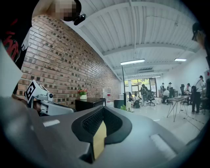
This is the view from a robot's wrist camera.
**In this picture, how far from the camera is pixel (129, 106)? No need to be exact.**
Relative to the camera, pixel (129, 106) sits at a depth of 80cm.

